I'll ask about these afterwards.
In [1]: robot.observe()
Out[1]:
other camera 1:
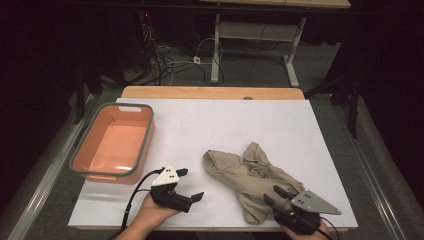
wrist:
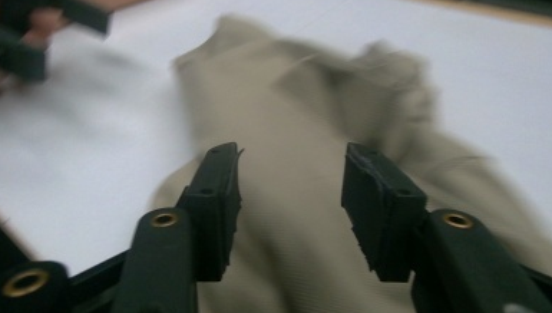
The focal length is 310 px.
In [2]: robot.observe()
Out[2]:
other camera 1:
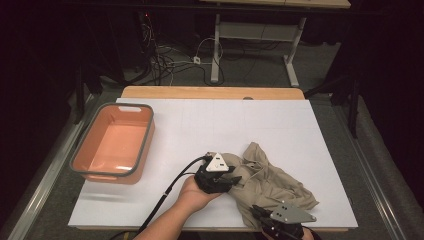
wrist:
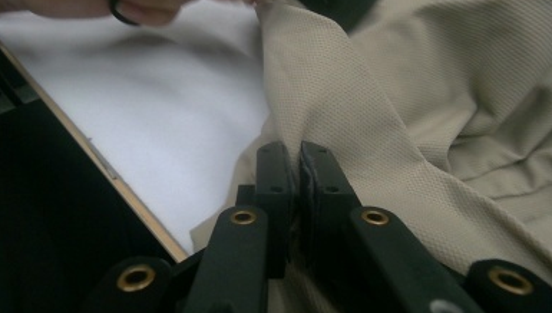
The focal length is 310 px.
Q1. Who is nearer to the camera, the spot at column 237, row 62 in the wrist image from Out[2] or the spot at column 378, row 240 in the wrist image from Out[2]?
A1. The spot at column 378, row 240 in the wrist image from Out[2].

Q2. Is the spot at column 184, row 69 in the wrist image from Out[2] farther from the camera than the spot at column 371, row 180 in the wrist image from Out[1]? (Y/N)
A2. Y.

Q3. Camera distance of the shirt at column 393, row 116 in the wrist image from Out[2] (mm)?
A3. 122 millimetres.

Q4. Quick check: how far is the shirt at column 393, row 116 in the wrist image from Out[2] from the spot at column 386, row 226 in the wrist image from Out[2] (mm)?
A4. 66 millimetres.

